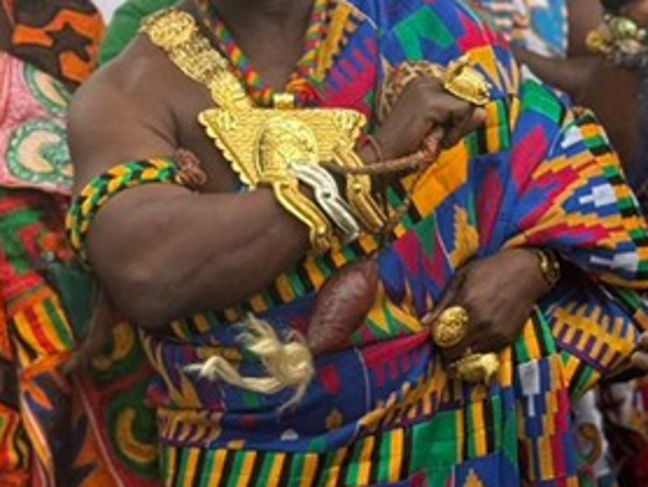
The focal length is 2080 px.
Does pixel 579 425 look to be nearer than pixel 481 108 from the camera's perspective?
No

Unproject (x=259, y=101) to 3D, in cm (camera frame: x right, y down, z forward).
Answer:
(-11, -25, 373)

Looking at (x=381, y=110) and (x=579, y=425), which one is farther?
(x=579, y=425)

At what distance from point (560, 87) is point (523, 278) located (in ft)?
4.02

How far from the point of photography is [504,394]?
388 centimetres

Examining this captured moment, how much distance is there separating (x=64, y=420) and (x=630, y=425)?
1366 millimetres

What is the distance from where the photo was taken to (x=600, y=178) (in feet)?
13.0

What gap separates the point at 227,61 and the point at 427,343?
0.62 m

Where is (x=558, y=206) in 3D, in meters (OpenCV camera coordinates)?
(0.44, -0.07, 3.89)

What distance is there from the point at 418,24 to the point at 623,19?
2.44 feet

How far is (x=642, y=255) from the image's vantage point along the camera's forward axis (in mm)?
3977

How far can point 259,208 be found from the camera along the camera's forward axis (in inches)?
136

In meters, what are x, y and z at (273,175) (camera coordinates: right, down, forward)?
(-0.08, -0.11, 3.52)

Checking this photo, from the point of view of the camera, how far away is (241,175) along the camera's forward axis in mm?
3593

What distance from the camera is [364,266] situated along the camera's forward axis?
3.63m

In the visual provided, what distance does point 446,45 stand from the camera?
12.8ft

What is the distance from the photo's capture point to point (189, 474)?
12.5 ft

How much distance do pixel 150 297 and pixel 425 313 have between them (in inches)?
21.1

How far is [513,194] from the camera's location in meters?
3.87

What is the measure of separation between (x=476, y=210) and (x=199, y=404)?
24.6 inches
